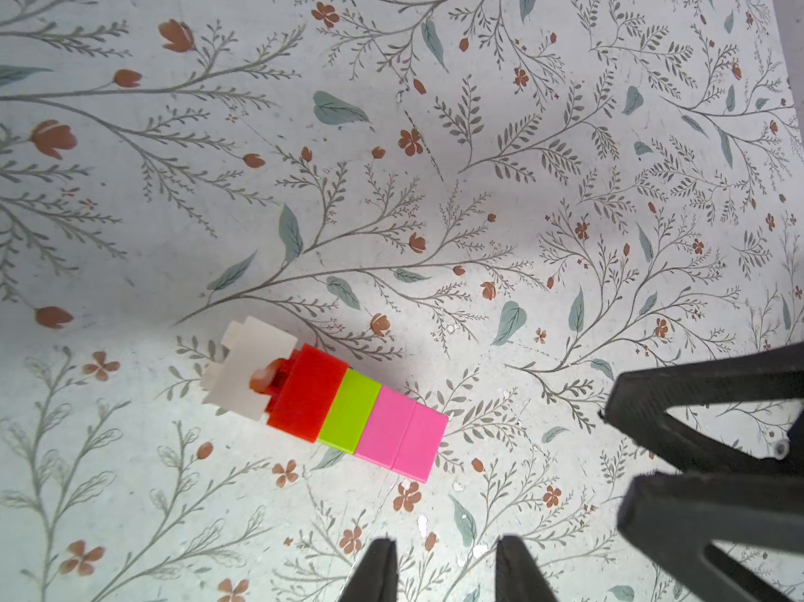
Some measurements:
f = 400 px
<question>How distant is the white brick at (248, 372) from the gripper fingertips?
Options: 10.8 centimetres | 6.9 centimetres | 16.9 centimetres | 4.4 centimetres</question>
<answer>10.8 centimetres</answer>
